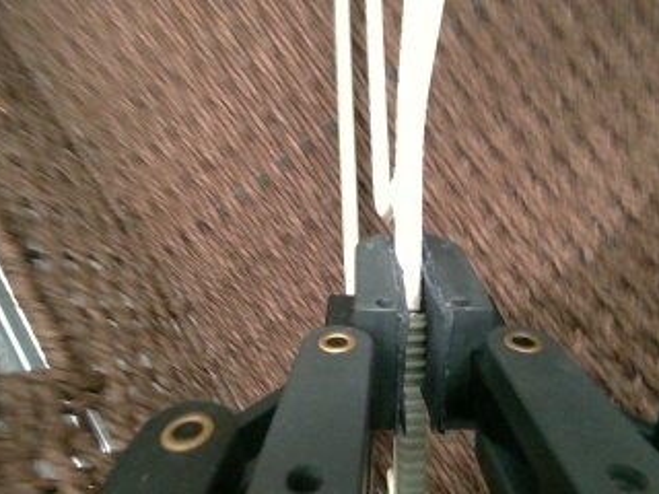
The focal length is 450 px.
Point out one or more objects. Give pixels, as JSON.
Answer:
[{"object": "cream hanger", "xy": [412, 145]}]

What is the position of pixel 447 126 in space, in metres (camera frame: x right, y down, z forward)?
(0.051, -0.051, 0.187)

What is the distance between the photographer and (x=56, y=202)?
0.596 ft

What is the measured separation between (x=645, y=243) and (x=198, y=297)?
0.607 feet

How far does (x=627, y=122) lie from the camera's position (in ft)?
0.56

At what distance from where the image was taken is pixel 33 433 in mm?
112

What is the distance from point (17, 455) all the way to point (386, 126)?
0.16 metres

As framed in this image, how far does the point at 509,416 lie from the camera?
6.2 centimetres

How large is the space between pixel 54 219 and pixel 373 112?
0.13m

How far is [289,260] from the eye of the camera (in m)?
0.20

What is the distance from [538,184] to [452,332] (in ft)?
0.40

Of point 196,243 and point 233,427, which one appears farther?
point 196,243

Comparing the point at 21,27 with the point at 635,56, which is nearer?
the point at 635,56

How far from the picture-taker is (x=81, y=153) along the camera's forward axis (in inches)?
8.79

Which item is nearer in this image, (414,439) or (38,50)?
(414,439)

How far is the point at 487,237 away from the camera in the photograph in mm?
178

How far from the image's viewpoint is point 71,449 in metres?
0.12

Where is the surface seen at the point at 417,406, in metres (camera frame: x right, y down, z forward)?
(0.018, 0.032, 0.088)
